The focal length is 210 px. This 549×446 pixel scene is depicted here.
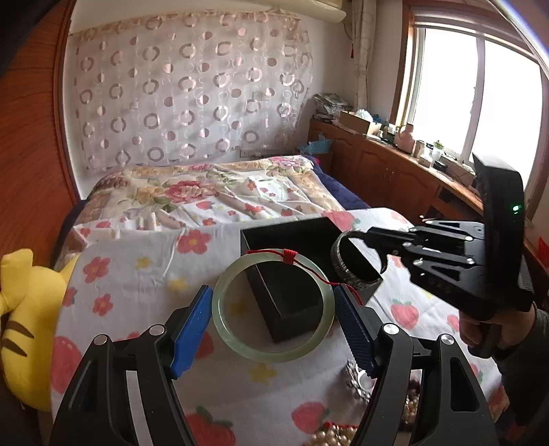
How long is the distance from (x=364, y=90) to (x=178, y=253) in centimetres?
220.2

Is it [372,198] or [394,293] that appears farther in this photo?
[372,198]

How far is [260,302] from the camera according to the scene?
224mm

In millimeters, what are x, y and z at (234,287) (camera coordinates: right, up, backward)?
(-49, -67, -253)

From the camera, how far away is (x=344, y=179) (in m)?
1.786

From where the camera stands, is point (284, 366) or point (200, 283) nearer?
point (284, 366)

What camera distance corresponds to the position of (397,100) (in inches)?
54.71

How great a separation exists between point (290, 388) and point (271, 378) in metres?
0.021

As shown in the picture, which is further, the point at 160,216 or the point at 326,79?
the point at 326,79

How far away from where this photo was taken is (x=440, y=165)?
1.135 meters

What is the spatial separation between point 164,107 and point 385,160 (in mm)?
1853

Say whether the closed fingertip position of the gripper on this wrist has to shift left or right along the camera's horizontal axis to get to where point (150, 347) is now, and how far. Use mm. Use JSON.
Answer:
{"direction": "left", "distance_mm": 46}

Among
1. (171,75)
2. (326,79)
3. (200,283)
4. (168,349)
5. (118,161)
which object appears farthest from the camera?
(326,79)

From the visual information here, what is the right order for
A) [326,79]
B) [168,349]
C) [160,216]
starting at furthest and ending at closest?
[326,79] → [160,216] → [168,349]

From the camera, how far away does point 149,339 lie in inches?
2.52

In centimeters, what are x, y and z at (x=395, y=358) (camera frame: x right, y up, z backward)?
(4.2, -4.3, -5.5)

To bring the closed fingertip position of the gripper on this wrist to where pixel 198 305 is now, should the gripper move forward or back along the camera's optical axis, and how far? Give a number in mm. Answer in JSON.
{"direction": "back", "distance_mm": 36}

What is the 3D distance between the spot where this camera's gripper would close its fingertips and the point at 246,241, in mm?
110

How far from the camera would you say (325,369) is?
179mm

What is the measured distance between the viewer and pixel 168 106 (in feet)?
4.638

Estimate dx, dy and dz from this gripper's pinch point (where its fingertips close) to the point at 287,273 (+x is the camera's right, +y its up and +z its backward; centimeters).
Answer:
(1.7, -1.7, -14.1)

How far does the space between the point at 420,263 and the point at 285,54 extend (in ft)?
7.058

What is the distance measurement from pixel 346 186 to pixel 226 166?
1099 mm

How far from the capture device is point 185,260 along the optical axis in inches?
10.89

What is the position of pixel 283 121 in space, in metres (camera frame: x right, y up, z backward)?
(0.091, 1.111, -1.897)

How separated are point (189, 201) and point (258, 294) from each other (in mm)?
792

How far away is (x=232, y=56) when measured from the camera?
1.329 m
